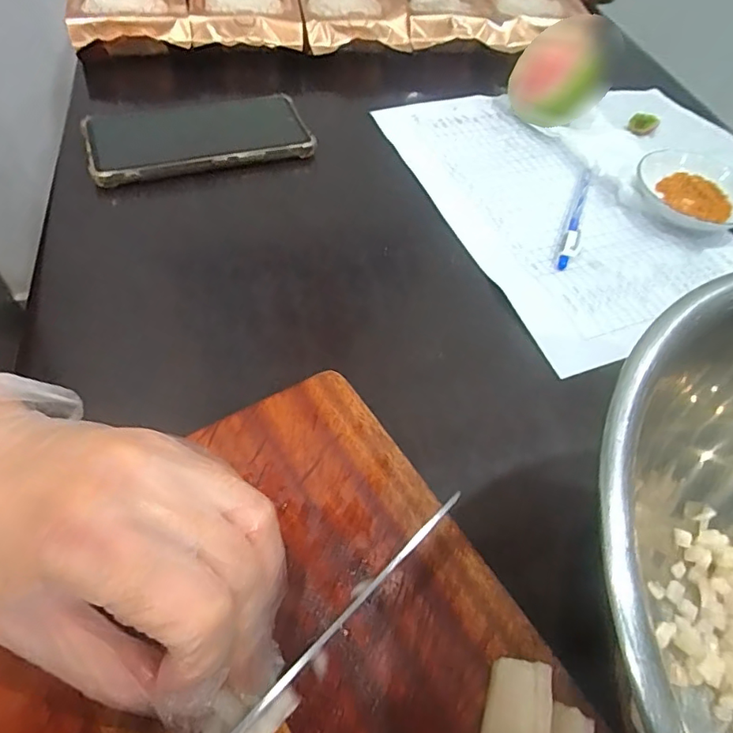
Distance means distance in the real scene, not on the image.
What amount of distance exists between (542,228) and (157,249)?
0.275 meters

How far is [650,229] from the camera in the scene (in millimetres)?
384

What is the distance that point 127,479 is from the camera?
0.152 m

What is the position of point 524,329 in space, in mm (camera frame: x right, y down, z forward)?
(96, -22, 318)

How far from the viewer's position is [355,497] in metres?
0.226

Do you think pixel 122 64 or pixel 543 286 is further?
pixel 122 64

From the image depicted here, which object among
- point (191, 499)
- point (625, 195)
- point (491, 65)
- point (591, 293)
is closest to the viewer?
point (191, 499)

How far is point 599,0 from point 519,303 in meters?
0.533

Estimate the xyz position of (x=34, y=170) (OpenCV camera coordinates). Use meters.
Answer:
(-0.564, -0.333, 0.886)

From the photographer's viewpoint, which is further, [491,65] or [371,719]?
[491,65]

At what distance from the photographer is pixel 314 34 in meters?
0.472

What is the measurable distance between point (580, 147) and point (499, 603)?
382mm

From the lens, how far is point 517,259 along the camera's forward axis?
1.188 feet

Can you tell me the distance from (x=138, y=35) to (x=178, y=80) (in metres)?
0.045

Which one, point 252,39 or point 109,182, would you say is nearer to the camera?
point 109,182

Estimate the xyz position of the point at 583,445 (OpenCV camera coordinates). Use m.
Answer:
(0.114, 0.042, 0.275)

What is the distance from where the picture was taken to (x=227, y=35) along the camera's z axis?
0.464m

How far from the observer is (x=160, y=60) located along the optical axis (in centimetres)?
47.8

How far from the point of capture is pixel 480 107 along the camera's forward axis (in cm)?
47.4

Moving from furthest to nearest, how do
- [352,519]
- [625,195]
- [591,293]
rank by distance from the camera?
[625,195] → [591,293] → [352,519]

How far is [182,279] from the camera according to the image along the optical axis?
357 mm

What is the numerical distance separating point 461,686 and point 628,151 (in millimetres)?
445

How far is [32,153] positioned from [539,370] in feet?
3.080
